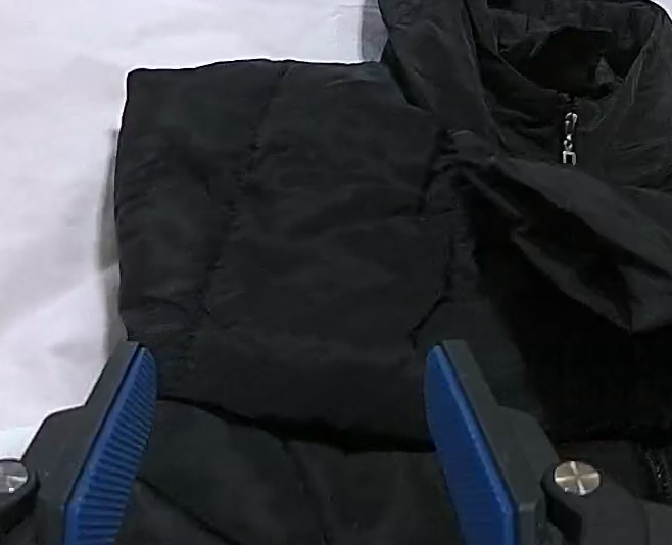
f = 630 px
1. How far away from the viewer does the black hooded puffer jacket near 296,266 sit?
22.0 cm
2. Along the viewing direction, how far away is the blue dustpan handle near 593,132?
not in frame
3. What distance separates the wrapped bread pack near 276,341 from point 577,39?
wrapped bread pack not visible
